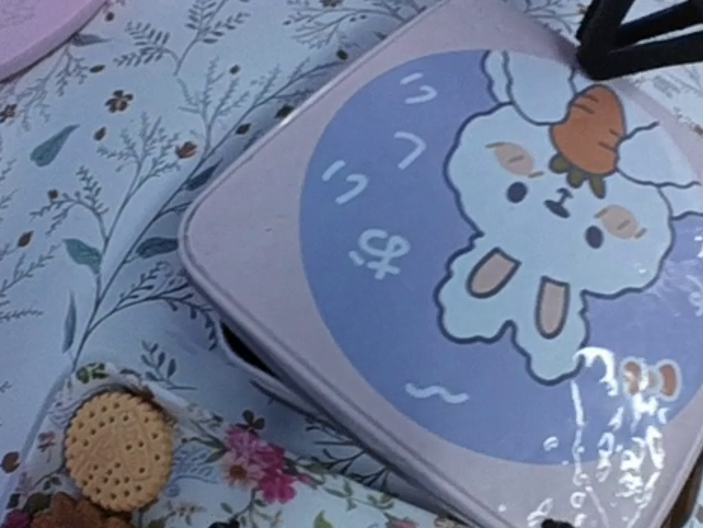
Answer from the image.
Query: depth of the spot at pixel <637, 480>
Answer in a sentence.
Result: In camera coordinates, the spot at pixel <637, 480> has a depth of 13.2 cm.
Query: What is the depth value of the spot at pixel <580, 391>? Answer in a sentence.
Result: In camera coordinates, the spot at pixel <580, 391> has a depth of 14.4 cm.
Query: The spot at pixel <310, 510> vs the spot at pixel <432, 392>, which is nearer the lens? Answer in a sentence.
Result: Of the spot at pixel <310, 510> and the spot at pixel <432, 392>, the lower depth value goes to the spot at pixel <432, 392>.
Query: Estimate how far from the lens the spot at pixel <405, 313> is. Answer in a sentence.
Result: The spot at pixel <405, 313> is at a depth of 15.2 cm.
